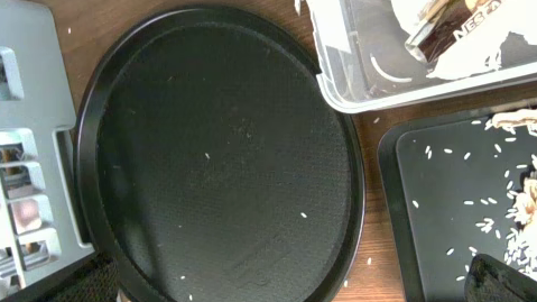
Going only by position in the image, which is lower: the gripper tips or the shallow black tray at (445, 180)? The gripper tips.
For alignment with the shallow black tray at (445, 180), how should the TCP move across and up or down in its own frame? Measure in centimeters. Right: 12.8 centimeters, down: 8.5 centimeters.
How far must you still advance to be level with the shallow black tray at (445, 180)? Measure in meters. 0.188 meters.
